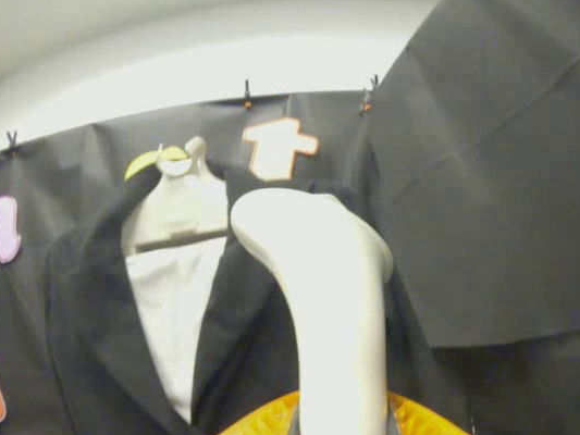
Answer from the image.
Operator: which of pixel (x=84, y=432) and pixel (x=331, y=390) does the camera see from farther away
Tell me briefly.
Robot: My answer is pixel (x=84, y=432).
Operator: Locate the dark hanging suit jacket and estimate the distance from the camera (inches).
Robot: (x=101, y=335), 11.7 inches
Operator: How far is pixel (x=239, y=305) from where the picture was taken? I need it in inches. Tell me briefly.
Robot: 12.3 inches, roughly.
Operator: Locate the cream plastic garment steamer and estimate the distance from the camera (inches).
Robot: (x=330, y=335), 4.5 inches
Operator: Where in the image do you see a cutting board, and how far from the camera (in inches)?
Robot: I don't see any cutting board in this image.
